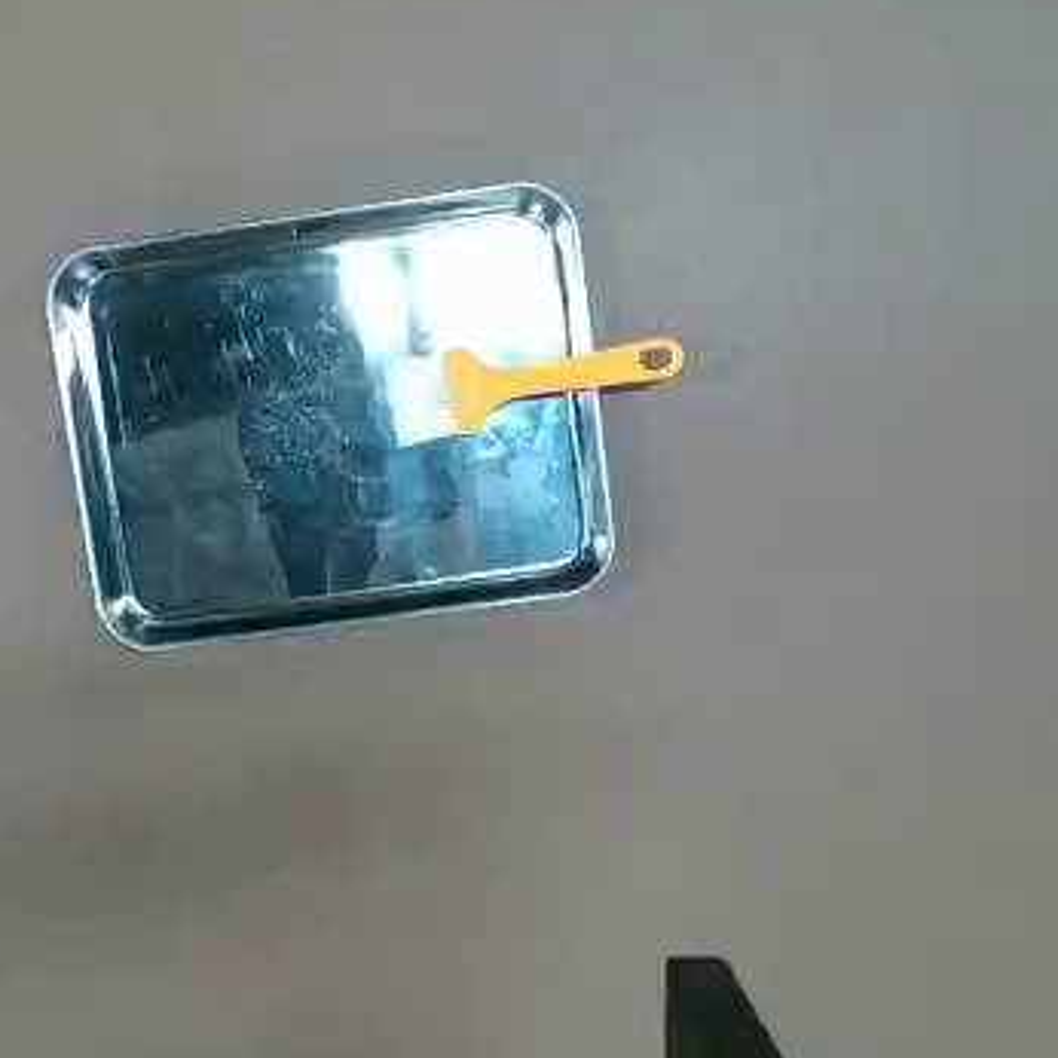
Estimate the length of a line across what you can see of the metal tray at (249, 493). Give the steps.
True span: about 20.5 cm
Opposite edges: (305, 219), (360, 619)
Apparent span = sqrt((360 - 305)^2 + (619 - 219)^2) = 404 px
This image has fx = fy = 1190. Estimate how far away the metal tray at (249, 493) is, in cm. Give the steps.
Distance = focal length * true span / apparent span = 1190 * 20.5 / 404 = 60.4 cm
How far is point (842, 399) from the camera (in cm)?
59.8
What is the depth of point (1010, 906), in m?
0.624
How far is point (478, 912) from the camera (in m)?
0.636
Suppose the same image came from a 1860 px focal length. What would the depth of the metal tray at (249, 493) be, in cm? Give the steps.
Distance = focal length * true span / apparent span = 1860 * 20.5 / 404 = 94.4 cm
